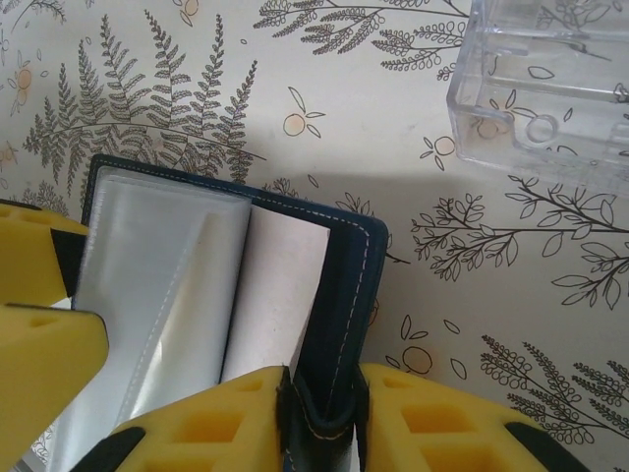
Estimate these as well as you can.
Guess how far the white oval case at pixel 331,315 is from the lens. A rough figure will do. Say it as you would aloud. no white oval case in this image
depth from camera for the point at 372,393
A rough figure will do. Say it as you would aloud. seven centimetres
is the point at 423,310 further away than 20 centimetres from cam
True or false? false
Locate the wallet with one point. 346,285
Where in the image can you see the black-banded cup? not in this picture
